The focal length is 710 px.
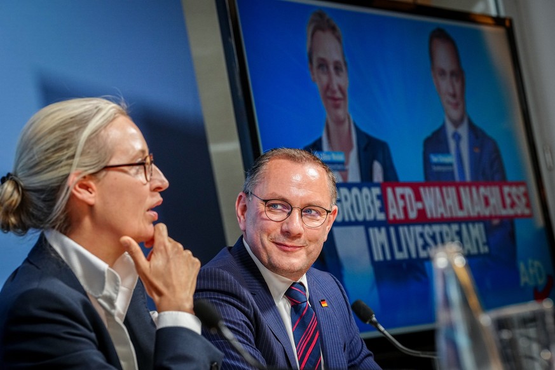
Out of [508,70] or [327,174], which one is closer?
[327,174]

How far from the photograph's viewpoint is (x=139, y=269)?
193 centimetres

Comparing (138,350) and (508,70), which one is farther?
(508,70)

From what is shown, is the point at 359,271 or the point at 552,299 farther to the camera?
the point at 552,299

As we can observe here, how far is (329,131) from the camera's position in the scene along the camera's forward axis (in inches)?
159

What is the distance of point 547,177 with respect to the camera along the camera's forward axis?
5.37m

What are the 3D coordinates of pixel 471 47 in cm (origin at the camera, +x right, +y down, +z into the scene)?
(136, -96, 496)

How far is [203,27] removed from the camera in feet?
12.6

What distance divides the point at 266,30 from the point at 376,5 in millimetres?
954

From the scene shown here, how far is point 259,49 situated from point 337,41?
2.01 feet

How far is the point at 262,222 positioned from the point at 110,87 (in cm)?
119

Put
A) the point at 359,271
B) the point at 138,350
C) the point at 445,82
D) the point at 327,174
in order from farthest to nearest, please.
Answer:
the point at 445,82
the point at 359,271
the point at 327,174
the point at 138,350

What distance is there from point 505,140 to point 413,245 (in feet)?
4.00

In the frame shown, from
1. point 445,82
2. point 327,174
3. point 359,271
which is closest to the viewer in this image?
point 327,174

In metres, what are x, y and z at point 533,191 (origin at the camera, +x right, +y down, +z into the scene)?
(1.85, 0.04, 5.11)

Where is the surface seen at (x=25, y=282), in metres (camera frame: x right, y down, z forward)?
(-0.62, 0.24, 1.74)

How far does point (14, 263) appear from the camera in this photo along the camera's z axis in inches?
113

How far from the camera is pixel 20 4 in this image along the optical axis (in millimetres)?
3068

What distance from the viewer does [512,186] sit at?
4977mm

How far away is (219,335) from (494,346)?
1.41 metres

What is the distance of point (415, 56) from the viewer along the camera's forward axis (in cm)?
465

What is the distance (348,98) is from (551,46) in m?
2.12

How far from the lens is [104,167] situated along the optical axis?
1.91 metres
